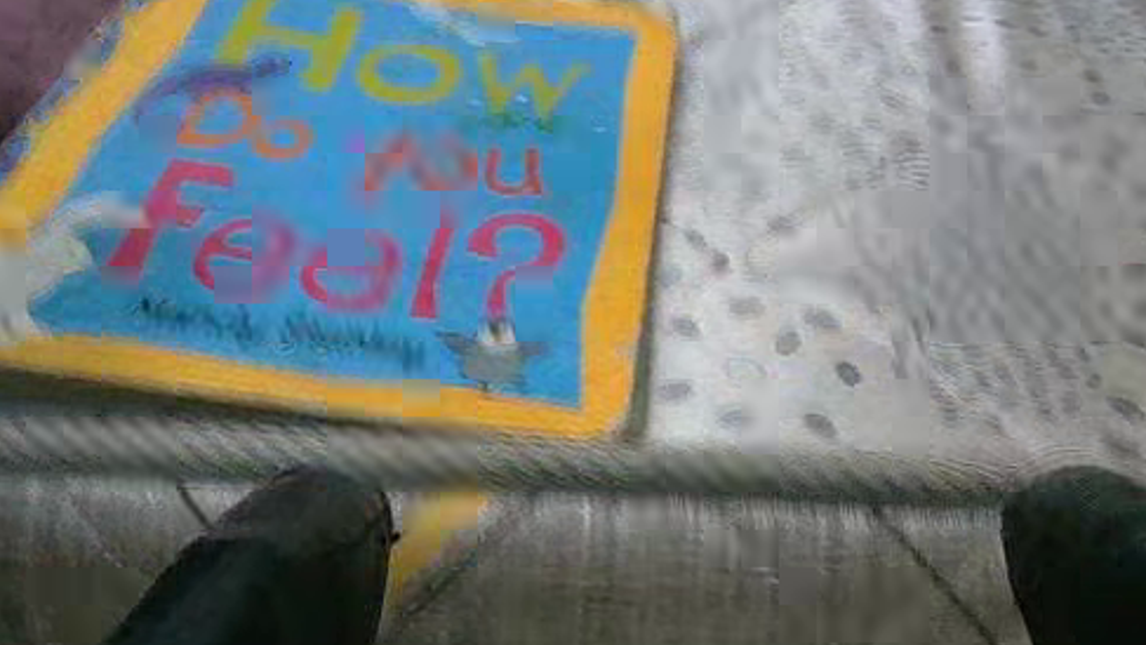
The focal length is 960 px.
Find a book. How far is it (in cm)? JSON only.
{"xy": [321, 196], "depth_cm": 25.1}
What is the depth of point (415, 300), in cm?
23.1
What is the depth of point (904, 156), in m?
0.287
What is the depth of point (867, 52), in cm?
33.1
